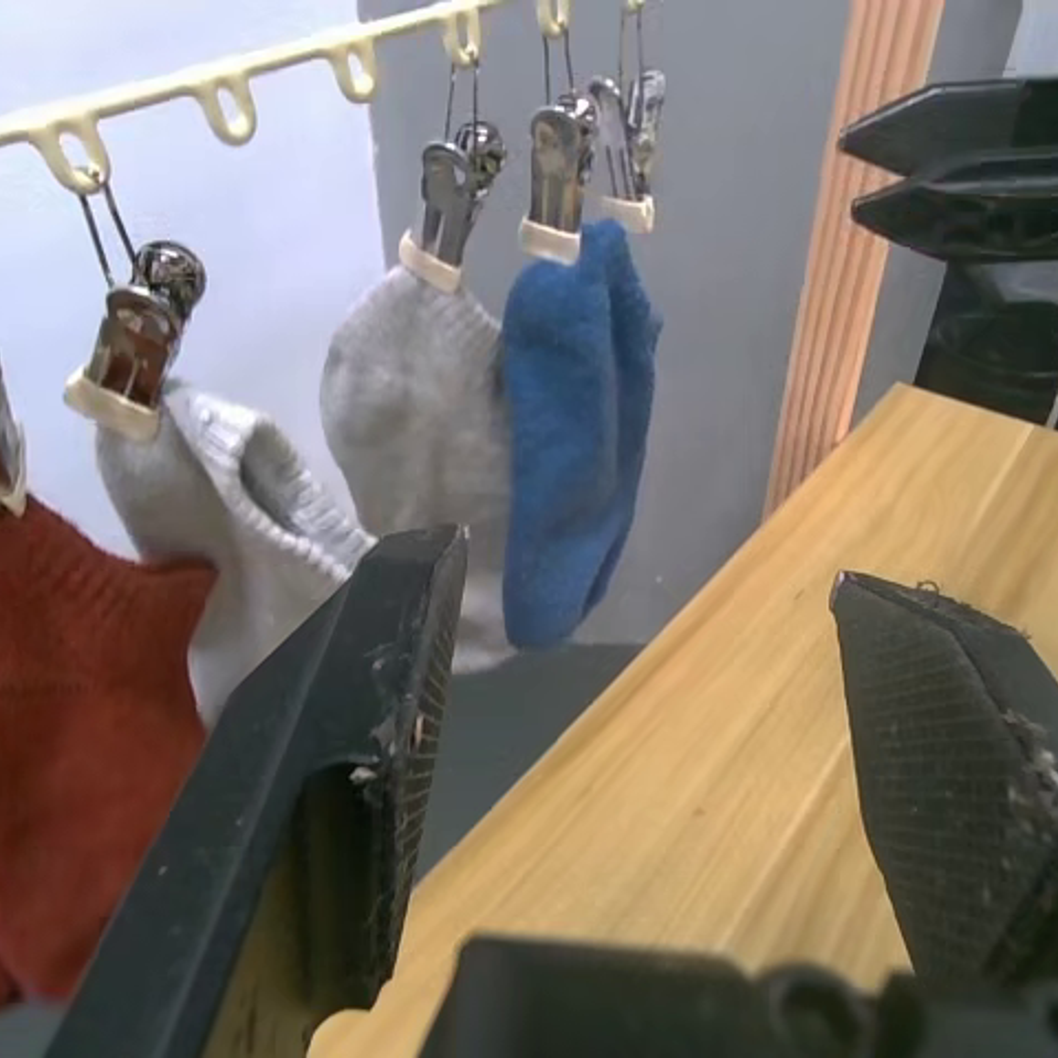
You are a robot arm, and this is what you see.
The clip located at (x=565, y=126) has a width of 1.8 centimetres.
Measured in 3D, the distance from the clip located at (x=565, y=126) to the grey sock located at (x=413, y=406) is 10.7 centimetres.
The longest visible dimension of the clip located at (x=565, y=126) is 5.2 centimetres.
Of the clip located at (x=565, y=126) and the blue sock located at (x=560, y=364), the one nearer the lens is the clip.
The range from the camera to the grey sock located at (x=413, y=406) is 30.8 centimetres.
